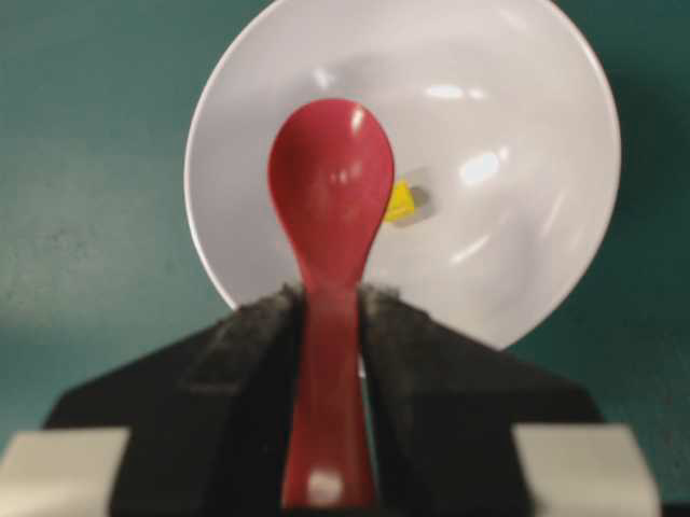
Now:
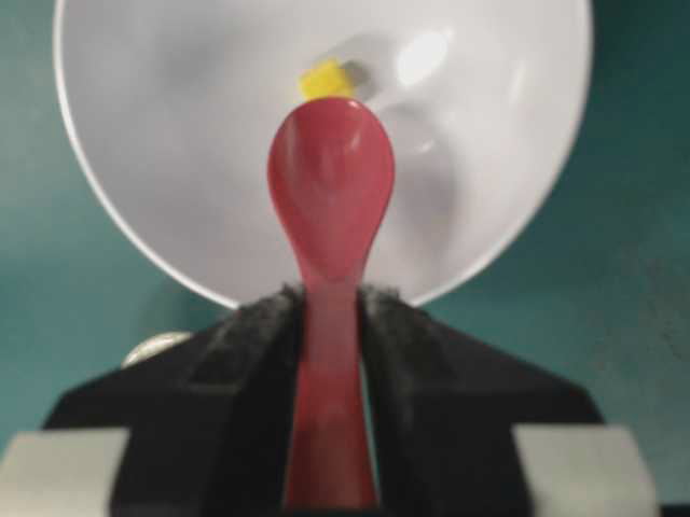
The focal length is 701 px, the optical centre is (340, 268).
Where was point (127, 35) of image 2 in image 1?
[245, 132]
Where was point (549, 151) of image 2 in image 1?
[578, 255]
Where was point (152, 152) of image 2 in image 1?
[243, 223]
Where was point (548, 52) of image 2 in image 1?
[582, 184]
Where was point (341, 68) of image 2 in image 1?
[409, 189]
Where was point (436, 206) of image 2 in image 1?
[475, 303]
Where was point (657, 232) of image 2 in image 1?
[668, 370]
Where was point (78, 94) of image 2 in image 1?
[198, 164]
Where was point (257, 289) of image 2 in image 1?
hidden
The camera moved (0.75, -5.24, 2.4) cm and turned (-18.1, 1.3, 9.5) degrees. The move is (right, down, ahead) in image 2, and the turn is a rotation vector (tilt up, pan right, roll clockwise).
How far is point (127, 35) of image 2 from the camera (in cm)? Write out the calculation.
Same point in image 1: (245, 132)
Lens distortion: small
Without the rotation = (245, 132) rotated by (18.1, -1.3, -9.5) degrees = (173, -99)
Shift in y = -99 - 35 = -134 px
Pixels from centre = -99 - 268 = -367 px
Depth = (focal length * move down - pixels from centre * move ahead) / shift = (701 * (-5.24) - (-367) * 2.4) / (-134) = (-3673.24 - (-880.8)) / (-134) = -2792.44 / (-134) = 20.8 cm
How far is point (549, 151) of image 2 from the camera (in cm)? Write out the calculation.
Same point in image 1: (578, 255)
Lens distortion: small
Without the rotation = (578, 255) rotated by (18.1, -1.3, -9.5) degrees = (551, -15)
Shift in y = -15 - 151 = -166 px
Pixels from centre = -15 - 268 = -283 px
Depth = (focal length * move down - pixels from centre * move ahead) / shift = (701 * (-5.24) - (-283) * 2.4) / (-166) = (-3673.24 - (-679.2)) / (-166) = -2994.04 / (-166) = 18.0 cm
